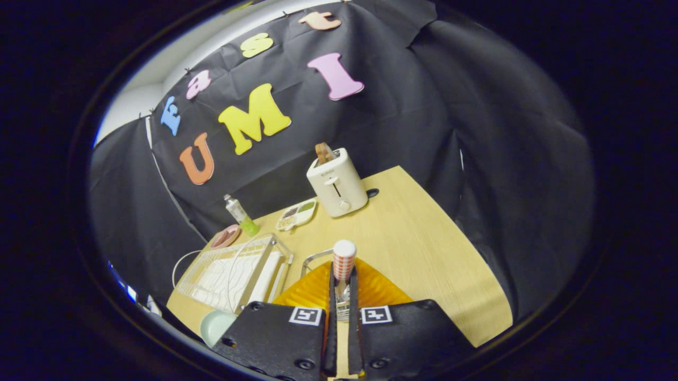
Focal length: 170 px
**Given the surface at 257,162 and the surface at 397,171, return the one closer to the camera.
(A) the surface at 397,171
(B) the surface at 257,162**
A

**Given the surface at 371,253 and the surface at 383,302, return the one closer to the camera.
(A) the surface at 383,302
(B) the surface at 371,253**
A

**Given the surface at 447,247 and the surface at 226,120, return the one closer to the camera.
(A) the surface at 226,120
(B) the surface at 447,247**
B

**Work out how far the surface at 384,241 is from the camera's viewpoint.
(A) 56.0 cm
(B) 31.1 cm**
B

